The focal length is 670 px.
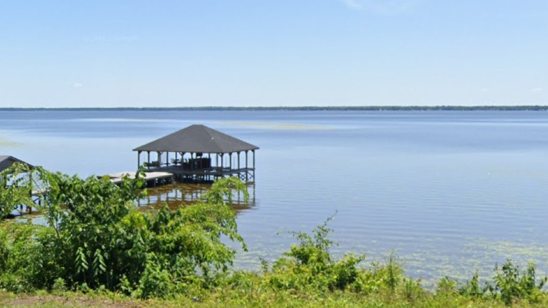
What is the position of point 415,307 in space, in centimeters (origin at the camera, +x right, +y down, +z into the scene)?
(289, 314, 1397)

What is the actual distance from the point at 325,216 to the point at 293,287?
1706 centimetres

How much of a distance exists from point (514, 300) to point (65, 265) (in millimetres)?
10327

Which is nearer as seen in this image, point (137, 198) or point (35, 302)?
point (35, 302)

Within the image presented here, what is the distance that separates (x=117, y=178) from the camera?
4483 centimetres

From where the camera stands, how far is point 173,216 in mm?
16220

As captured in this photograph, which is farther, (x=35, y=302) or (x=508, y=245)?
(x=508, y=245)

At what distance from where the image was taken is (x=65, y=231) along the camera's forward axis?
15051 millimetres

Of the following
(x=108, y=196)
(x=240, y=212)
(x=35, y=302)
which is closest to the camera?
(x=35, y=302)

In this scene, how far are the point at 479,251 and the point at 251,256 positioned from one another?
27.0 ft

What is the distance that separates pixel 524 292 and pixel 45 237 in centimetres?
1118

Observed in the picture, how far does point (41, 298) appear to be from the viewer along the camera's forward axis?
43.6 ft

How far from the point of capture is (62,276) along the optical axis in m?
15.0

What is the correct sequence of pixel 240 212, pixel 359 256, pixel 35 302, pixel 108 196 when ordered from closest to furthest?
pixel 35 302, pixel 108 196, pixel 359 256, pixel 240 212

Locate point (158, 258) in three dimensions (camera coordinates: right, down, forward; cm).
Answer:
(-264, 240, 1548)

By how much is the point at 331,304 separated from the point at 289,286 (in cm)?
211

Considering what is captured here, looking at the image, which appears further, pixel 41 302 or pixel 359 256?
pixel 359 256

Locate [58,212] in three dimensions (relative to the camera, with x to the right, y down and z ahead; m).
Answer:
(-4.84, 1.32, 15.10)

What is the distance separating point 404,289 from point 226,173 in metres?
35.4

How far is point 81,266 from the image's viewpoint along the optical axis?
1474 centimetres

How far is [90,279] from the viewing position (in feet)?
49.2

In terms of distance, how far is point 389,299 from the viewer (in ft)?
49.2

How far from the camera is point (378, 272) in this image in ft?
58.4
